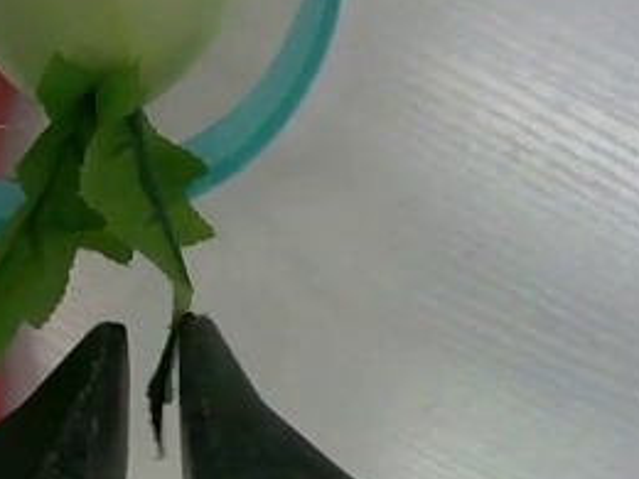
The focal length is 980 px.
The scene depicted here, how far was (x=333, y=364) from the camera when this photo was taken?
24.8cm

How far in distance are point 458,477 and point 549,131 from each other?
0.292ft

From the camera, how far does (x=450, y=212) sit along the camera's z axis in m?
0.242

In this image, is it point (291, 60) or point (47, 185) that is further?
point (291, 60)

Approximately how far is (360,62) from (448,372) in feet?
0.261

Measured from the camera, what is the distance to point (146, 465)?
0.251 meters

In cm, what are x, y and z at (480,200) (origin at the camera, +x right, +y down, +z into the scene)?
(3.8, -1.0, 24.2)

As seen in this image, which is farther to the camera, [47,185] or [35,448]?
[47,185]

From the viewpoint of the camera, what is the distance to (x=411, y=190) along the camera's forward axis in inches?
9.48

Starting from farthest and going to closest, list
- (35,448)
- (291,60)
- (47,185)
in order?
1. (291,60)
2. (47,185)
3. (35,448)

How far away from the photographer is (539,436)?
9.91 inches

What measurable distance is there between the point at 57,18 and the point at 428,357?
0.440ft

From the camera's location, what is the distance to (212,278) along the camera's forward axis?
243 mm

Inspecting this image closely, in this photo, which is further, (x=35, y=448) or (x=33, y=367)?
(x=33, y=367)

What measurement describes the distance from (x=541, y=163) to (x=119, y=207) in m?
0.120

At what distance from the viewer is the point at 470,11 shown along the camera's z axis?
0.768ft

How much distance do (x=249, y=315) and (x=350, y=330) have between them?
25mm

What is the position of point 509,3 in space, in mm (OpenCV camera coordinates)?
(44, -55, 234)

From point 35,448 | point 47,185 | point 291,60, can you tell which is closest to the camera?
point 35,448

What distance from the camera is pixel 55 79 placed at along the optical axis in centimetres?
15.4

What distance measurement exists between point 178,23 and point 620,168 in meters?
0.125

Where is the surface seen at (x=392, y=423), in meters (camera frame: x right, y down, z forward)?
(0.018, 0.046, 0.250)

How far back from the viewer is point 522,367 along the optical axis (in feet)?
0.816
